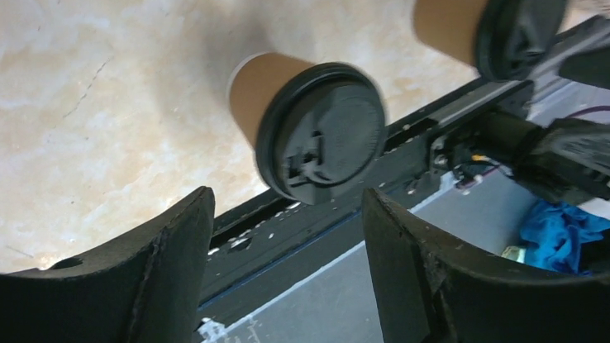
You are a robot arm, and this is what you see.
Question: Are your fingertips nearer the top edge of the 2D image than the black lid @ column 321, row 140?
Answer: no

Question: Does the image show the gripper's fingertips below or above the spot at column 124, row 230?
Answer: above

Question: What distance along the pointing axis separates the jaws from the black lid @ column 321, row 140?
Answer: 5.3 centimeters

